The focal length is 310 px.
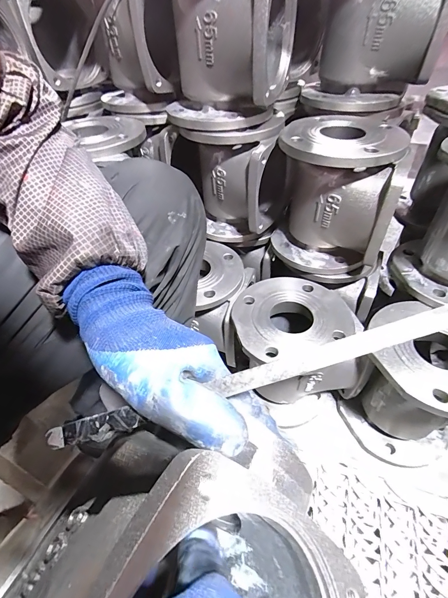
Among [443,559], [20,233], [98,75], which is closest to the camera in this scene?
[20,233]

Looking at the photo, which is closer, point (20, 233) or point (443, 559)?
point (20, 233)

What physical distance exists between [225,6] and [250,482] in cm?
50.4

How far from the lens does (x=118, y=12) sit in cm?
46.1

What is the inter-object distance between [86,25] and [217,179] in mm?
379

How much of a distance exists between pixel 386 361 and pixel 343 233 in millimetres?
197

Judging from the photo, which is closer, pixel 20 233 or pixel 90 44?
pixel 20 233

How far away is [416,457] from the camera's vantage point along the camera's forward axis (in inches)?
19.26

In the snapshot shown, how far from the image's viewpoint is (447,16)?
46.7cm

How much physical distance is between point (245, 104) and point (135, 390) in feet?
1.559

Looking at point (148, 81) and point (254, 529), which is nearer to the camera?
point (254, 529)

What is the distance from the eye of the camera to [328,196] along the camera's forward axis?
44.8 centimetres

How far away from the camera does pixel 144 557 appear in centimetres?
11.3

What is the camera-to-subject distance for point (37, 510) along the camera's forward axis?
0.440 meters

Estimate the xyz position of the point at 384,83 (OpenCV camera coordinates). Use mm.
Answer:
(257, -344, 489)

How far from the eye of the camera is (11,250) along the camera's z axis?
0.277 metres

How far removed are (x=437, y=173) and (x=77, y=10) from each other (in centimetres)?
70.3

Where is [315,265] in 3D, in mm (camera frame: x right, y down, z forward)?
(155, -58, 520)

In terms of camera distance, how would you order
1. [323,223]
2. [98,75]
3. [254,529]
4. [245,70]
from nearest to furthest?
[254,529] < [245,70] < [323,223] < [98,75]

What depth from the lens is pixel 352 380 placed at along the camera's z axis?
484 millimetres

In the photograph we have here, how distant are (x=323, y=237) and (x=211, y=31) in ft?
1.048

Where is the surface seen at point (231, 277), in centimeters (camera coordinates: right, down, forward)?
(1.3, -3.7, 52.8)

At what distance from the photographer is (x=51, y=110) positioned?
0.812 feet
